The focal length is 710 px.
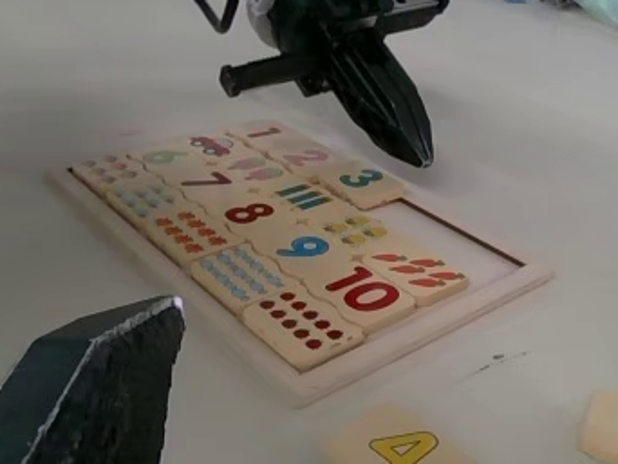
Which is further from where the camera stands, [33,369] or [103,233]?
[103,233]

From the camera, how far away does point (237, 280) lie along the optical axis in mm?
276

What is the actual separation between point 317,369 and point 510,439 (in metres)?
0.068

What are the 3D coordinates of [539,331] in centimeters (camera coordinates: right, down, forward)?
(8.7, 3.8, 25.8)

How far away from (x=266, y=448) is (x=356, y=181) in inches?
7.24

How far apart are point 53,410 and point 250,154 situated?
32.5 cm

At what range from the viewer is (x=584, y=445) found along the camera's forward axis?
205 millimetres

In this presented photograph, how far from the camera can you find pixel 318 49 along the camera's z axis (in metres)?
0.356

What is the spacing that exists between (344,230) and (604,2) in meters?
0.552

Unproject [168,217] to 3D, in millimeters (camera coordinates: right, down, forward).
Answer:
(-64, -7, 318)

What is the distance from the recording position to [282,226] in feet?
1.037

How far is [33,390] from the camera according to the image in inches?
2.68

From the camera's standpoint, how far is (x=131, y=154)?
0.378 metres

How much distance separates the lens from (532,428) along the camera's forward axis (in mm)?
213

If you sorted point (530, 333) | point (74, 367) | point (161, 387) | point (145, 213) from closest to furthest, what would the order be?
point (74, 367) → point (161, 387) → point (530, 333) → point (145, 213)

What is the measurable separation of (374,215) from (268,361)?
0.384 ft

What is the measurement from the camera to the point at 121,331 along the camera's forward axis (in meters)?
0.082

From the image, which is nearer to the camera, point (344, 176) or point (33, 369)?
point (33, 369)

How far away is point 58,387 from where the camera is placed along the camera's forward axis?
0.068m

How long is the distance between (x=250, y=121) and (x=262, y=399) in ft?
0.804

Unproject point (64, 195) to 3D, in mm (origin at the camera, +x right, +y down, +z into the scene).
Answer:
(-120, -18, 343)

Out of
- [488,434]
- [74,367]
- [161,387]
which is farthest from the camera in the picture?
[488,434]
